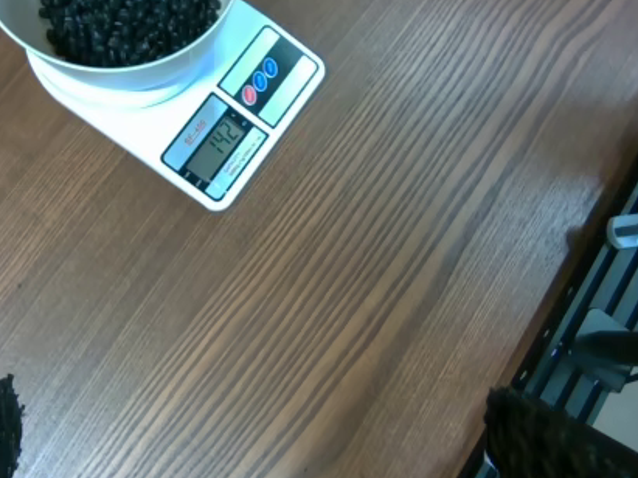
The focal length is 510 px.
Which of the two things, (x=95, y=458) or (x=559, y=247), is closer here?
(x=95, y=458)

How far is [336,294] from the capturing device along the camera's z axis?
396 millimetres

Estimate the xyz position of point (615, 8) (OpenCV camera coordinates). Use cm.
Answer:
(27.3, -21.4, 49.1)

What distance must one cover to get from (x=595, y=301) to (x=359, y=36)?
0.29m

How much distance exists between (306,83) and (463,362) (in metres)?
0.25

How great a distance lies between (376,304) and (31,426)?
0.878 ft

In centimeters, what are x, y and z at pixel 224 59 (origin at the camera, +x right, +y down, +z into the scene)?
(-7.4, -13.9, 38.3)

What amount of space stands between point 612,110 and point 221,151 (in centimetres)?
35.0

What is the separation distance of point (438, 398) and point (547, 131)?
247 mm

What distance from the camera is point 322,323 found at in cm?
39.0

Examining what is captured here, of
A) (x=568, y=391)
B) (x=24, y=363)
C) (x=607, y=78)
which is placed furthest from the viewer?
(x=607, y=78)

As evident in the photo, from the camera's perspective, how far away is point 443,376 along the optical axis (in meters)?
0.40

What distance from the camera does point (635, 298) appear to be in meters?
0.43

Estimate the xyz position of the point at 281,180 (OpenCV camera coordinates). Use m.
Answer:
(-0.030, -0.046, 0.400)

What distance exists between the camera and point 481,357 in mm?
412

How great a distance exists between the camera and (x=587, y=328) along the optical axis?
0.41m

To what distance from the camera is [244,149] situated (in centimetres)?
38.1

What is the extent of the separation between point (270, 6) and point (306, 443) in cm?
35.3

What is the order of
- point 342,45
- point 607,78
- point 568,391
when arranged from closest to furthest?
1. point 568,391
2. point 342,45
3. point 607,78

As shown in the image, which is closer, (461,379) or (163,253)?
(163,253)

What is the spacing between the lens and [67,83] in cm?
33.4

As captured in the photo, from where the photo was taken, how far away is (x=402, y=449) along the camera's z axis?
1.274 feet

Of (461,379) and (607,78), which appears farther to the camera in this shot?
(607,78)
